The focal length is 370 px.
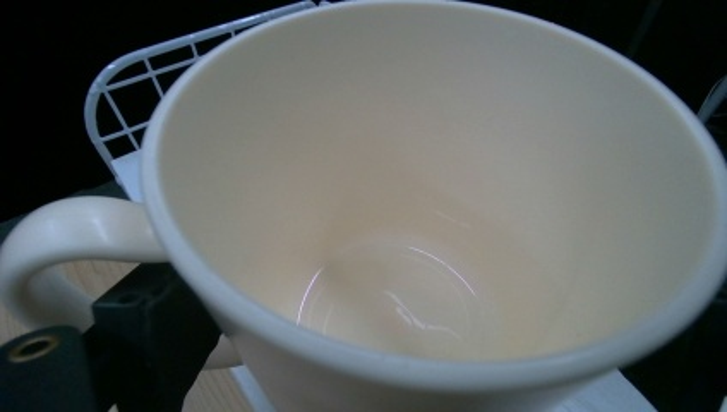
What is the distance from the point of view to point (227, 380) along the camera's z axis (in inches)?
12.59

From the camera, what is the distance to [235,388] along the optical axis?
31.5 cm
